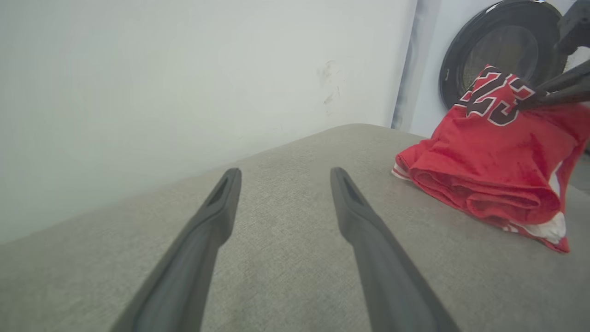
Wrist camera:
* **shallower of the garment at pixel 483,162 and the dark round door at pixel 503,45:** the garment
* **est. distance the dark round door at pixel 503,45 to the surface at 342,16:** 0.694 meters
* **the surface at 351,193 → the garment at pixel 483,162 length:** 0.286 meters
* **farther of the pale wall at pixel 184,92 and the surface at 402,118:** the surface at 402,118
